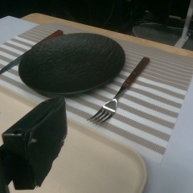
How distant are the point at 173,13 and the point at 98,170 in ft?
6.597

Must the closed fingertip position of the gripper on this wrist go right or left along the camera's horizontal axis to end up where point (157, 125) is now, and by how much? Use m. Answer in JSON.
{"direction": "right", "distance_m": 0.067}

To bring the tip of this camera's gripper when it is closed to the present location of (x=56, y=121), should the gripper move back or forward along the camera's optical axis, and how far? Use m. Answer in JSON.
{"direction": "back", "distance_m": 0.029}

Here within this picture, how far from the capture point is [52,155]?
0.080 metres

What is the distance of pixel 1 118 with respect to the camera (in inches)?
11.72

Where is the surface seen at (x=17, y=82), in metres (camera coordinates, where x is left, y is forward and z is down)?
(0.150, 0.361, -0.027)

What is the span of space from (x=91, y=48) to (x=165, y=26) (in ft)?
4.782

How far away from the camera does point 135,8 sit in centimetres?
177.3

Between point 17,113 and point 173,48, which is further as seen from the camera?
point 173,48

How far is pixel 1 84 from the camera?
36.2 centimetres

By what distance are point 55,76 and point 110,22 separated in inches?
54.84

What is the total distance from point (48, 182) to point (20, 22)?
50.0 centimetres

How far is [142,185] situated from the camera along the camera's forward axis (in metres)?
0.192

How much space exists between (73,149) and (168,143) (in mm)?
131

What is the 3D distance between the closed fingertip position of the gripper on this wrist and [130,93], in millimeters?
201

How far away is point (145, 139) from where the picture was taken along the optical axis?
243 mm

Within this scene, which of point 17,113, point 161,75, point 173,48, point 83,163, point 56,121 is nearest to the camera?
point 56,121

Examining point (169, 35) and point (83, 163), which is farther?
point (169, 35)

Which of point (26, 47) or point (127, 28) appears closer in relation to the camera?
point (26, 47)

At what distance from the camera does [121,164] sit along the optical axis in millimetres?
221

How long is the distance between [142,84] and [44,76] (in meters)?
0.188

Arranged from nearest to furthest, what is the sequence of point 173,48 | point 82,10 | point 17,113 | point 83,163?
point 83,163, point 17,113, point 173,48, point 82,10

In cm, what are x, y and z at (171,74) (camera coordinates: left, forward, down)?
(-15.1, 33.4, -4.5)

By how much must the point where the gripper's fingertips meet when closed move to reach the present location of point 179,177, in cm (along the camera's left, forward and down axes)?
(-7.5, 9.1, 9.3)

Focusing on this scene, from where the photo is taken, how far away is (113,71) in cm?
32.5

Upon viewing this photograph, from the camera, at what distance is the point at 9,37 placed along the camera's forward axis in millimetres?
500

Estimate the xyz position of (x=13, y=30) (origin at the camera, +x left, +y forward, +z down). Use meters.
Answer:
(0.229, 0.525, -0.183)
